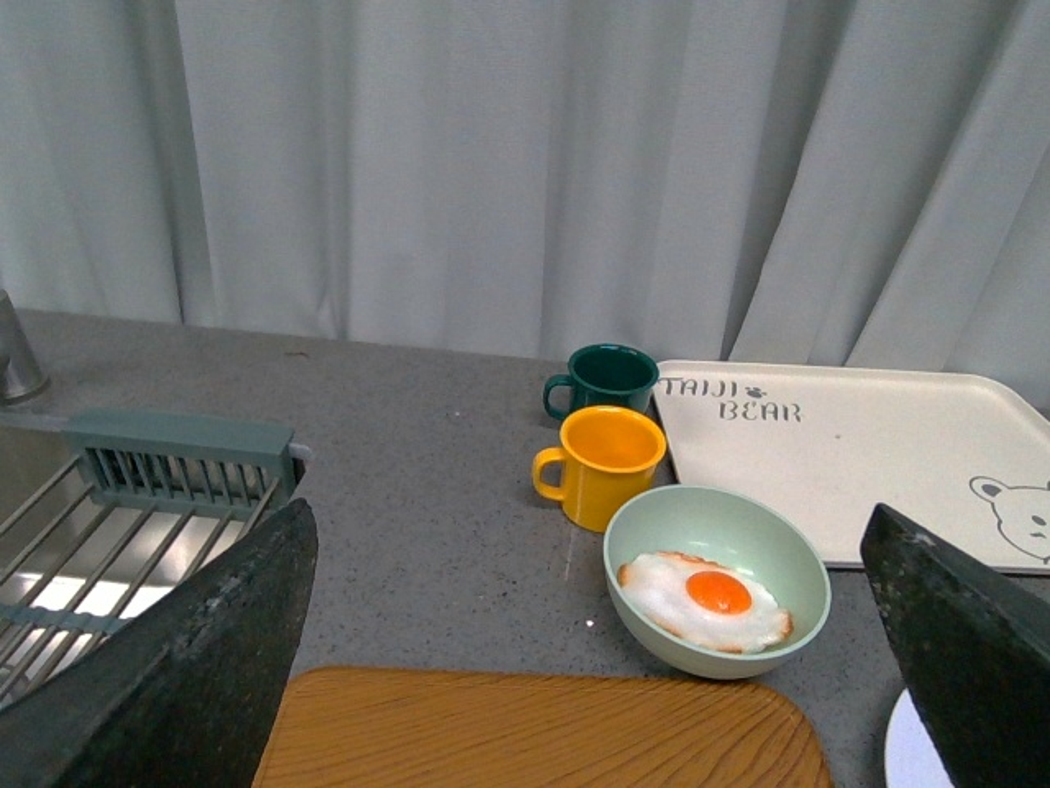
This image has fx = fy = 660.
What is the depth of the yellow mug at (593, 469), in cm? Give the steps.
Actual size: about 9.1 cm
Edges: (562, 506), (640, 414)
Size in the image = sqrt((640 - 562)^2 + (506 - 414)^2) = 121 px
Distance = focal length * actual size / size in the image = 660 * 9.1 / 121 = 49.6 cm
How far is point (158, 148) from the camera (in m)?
0.63
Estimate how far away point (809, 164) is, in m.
0.56
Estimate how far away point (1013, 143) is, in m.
0.53
